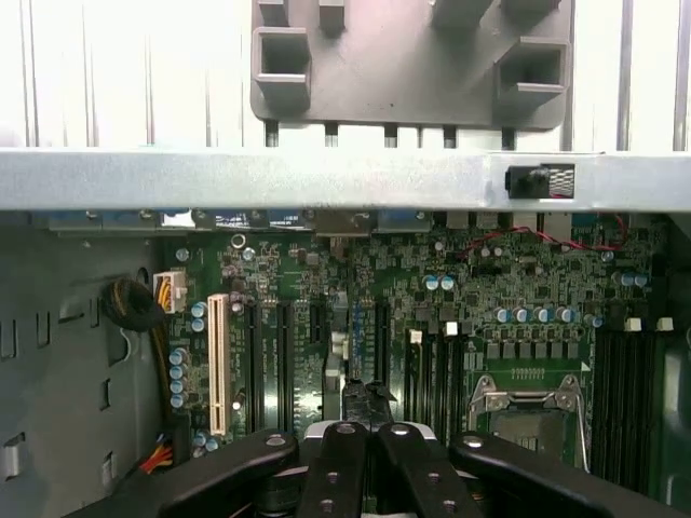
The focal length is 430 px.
### How far back from the lens is the spot at 665,33?
28.5 cm

### Seen from the camera, which is farther off, the spot at 554,271 or the spot at 379,230?
the spot at 554,271

### what's the real distance the spot at 377,56 to the spot at 193,139
13.3 cm

### What distance separates the spot at 655,258 from the camera?
27.3 cm

